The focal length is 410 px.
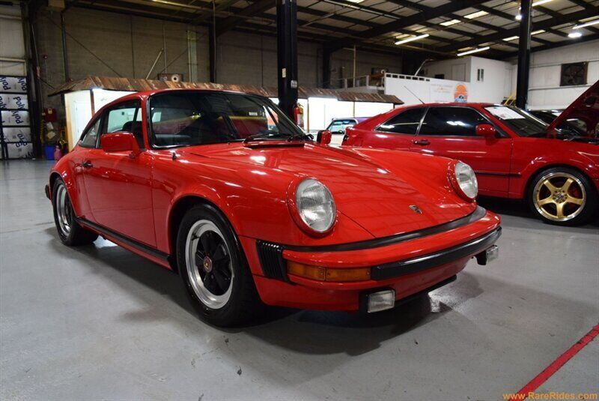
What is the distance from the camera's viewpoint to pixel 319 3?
1562 centimetres

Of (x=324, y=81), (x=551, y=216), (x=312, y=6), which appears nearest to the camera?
(x=551, y=216)

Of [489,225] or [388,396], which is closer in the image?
[388,396]

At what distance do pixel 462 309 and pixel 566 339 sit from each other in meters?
0.46

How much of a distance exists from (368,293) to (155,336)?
101cm

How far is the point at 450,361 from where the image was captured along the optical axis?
5.33ft

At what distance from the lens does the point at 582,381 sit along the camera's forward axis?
58.4 inches

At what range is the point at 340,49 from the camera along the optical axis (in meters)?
21.6

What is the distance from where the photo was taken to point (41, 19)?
44.3 ft

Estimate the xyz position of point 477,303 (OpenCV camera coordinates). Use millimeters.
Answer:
(949, 548, 2184)

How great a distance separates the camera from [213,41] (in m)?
17.0

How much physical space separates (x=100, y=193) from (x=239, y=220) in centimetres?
149

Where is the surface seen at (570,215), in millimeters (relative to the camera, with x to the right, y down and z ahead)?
(2578, 143, 3895)

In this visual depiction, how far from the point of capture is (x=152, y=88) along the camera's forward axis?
1192cm

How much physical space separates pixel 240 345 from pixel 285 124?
1.59 metres

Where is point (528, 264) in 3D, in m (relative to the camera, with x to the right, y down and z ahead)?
(1.56, 0.44, 2.79)

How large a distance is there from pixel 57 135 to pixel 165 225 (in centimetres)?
1376

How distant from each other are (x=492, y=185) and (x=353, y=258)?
3393 millimetres

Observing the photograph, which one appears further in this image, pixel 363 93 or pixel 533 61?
pixel 533 61

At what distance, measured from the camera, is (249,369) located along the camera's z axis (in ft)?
5.21

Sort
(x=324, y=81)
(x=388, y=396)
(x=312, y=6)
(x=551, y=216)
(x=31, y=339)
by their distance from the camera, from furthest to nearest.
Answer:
1. (x=324, y=81)
2. (x=312, y=6)
3. (x=551, y=216)
4. (x=31, y=339)
5. (x=388, y=396)

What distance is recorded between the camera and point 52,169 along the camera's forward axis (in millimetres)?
3514

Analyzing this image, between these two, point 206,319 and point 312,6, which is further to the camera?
point 312,6
